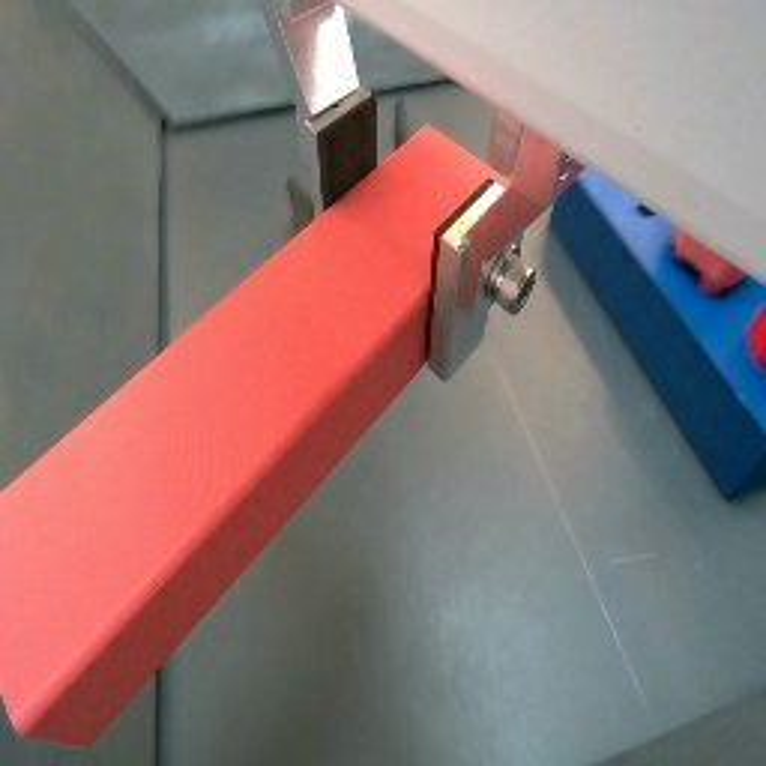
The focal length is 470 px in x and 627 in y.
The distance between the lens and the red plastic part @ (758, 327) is 11.6 inches.
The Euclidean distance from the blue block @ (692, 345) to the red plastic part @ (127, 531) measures 13.2 inches.
